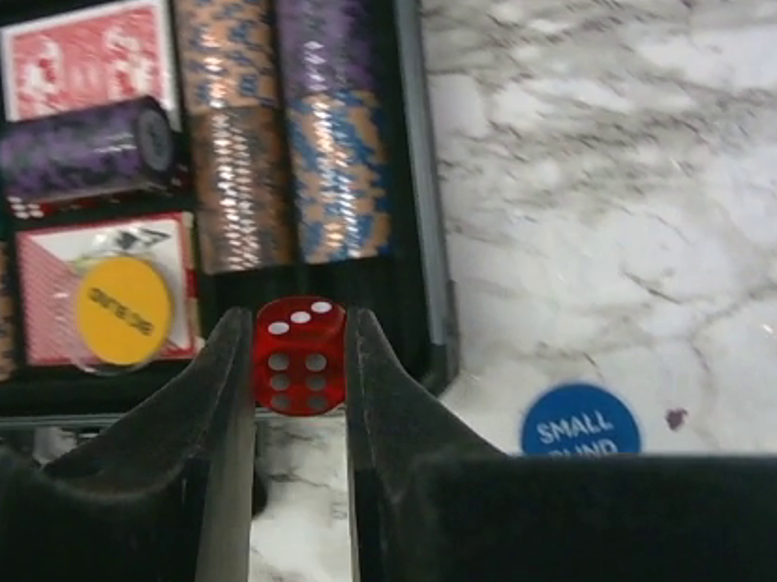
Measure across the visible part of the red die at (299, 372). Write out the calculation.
Real span ≈ 2.2 cm
Edge pixels: (298, 415), (301, 297)
Apparent span = √((301 - 298)² + (415 - 297)²) = 118 px
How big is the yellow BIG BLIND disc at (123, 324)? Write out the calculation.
Real span ≈ 4.7 cm
Edge pixels: (123, 258), (123, 365)
Apparent span = 365 - 258 = 107 px
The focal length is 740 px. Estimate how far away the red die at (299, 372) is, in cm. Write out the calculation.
Depth = focal length · real span / apparent span = 740 · 2.2 / 118 = 13.8 cm
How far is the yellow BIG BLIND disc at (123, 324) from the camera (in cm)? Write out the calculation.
Depth = focal length · real span / apparent span = 740 · 4.7 / 107 = 32.5 cm
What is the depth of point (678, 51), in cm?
30.2
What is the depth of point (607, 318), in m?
0.311
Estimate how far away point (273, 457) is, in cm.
35.1
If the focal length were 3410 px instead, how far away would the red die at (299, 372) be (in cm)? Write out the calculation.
Depth = focal length · real span / apparent span = 3410 · 2.2 / 118 = 63.6 cm
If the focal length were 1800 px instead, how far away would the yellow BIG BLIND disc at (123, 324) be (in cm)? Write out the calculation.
Depth = focal length · real span / apparent span = 1800 · 4.7 / 107 = 79.1 cm
